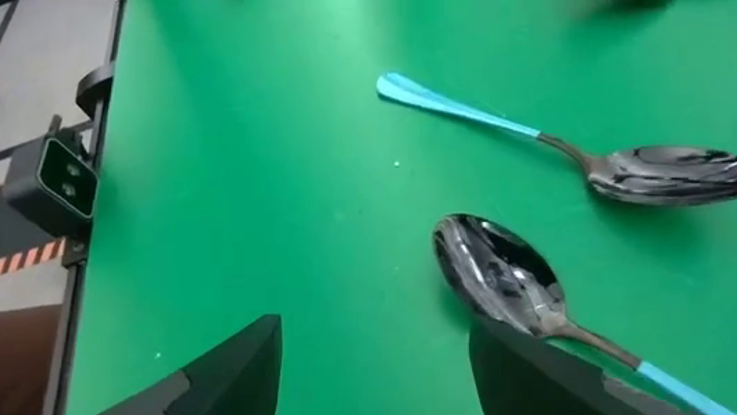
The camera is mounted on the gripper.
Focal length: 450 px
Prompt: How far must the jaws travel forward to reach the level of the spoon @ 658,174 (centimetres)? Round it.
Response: 10

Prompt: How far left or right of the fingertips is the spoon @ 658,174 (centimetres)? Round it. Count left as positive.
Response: -13

